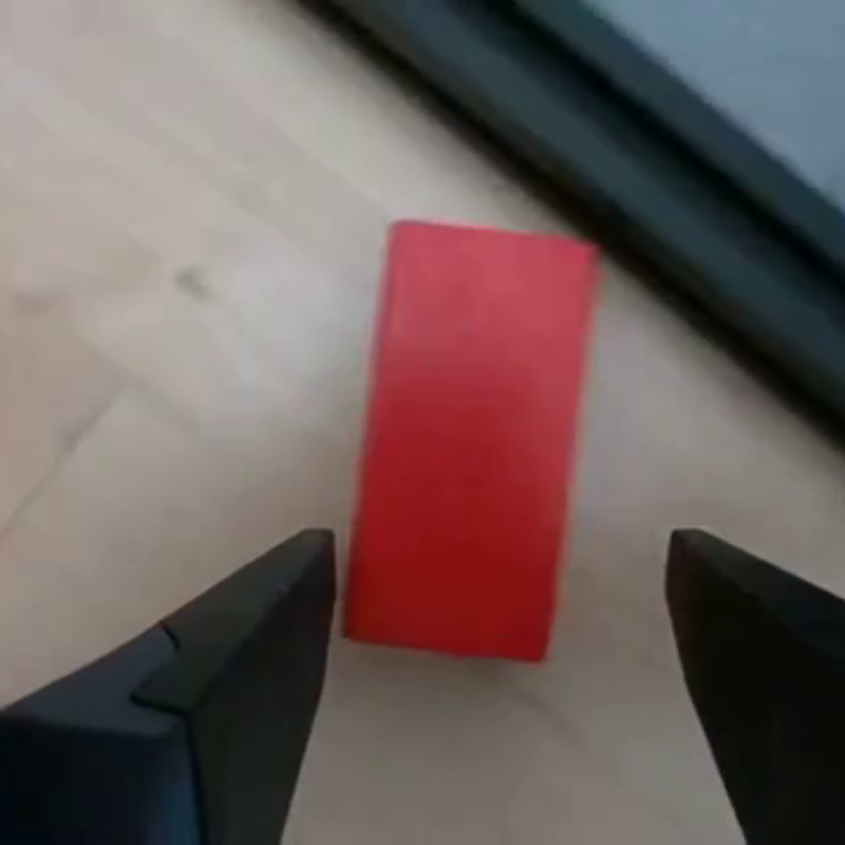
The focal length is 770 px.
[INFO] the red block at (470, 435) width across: 2.8 cm
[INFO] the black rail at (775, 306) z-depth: 10.1 cm
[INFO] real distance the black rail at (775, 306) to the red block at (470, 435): 4.4 cm
